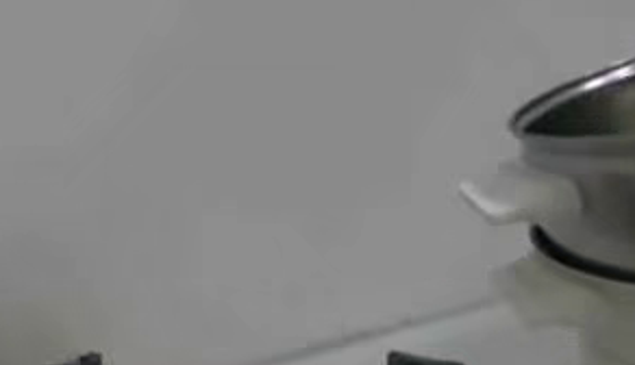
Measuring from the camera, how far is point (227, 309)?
759 mm

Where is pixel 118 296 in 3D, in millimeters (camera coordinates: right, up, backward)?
(-216, -124, -752)

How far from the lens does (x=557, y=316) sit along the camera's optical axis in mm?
403

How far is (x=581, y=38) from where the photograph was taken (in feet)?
2.376

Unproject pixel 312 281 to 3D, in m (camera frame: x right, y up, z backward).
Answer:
(-0.008, -0.104, -0.756)

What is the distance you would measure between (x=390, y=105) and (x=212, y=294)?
26.9 centimetres

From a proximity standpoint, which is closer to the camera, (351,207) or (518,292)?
(518,292)

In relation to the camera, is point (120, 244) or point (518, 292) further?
point (120, 244)

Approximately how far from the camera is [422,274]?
2.493ft

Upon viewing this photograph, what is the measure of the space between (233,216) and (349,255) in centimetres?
12.6

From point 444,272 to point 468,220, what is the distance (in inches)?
2.32

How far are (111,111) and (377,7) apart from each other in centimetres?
28.4

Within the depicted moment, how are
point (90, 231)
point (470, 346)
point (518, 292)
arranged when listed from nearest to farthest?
point (518, 292) < point (470, 346) < point (90, 231)

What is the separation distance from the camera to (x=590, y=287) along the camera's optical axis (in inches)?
15.50

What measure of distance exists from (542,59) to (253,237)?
331 mm

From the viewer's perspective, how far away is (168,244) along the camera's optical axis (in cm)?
74.4

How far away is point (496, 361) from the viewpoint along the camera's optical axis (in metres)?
0.642

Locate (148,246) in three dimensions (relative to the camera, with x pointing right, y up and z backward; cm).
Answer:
(-18.0, -6.8, -74.4)

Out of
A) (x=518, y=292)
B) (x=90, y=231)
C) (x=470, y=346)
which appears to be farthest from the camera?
(x=90, y=231)

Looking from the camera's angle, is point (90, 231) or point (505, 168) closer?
point (505, 168)

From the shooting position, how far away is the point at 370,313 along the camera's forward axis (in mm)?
765

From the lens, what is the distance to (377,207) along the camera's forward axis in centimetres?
74.5

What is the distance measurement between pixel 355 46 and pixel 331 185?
140mm
